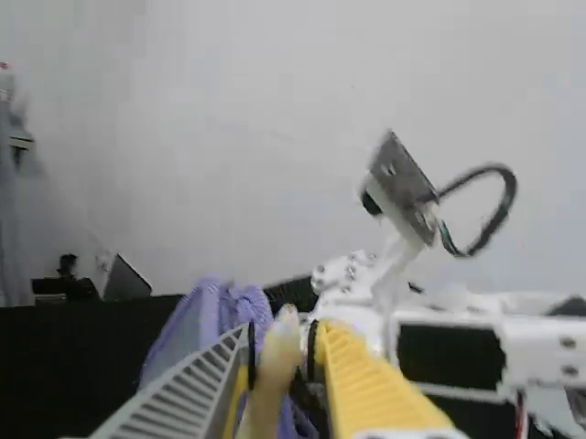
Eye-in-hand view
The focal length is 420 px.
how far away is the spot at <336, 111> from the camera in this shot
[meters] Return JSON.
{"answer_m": 0.896}
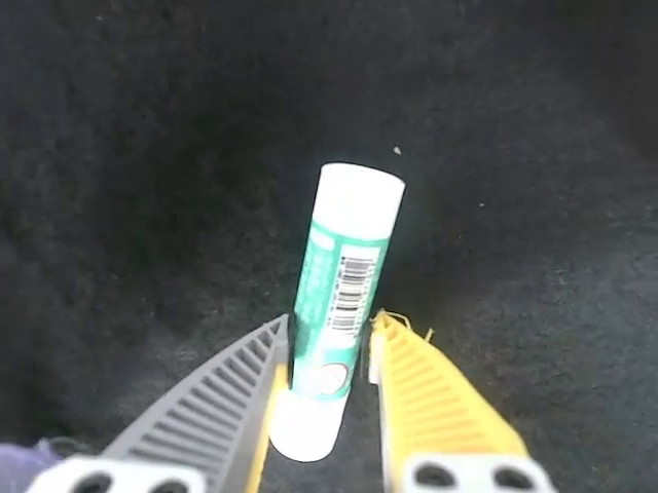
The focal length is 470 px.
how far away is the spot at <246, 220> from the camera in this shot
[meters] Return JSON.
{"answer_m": 0.133}
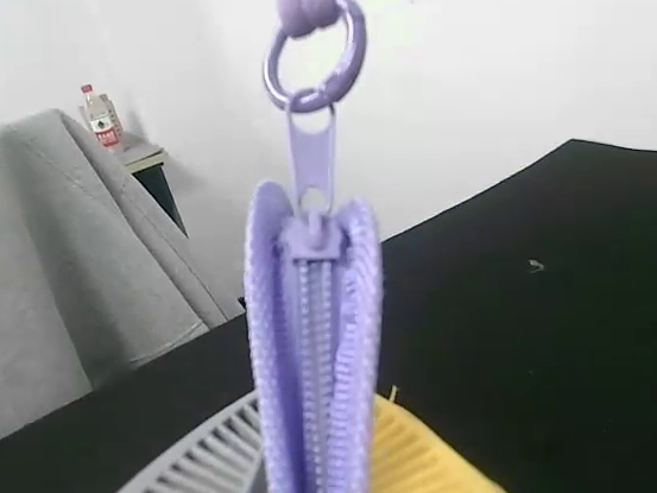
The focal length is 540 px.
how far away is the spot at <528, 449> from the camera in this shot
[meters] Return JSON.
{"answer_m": 0.313}
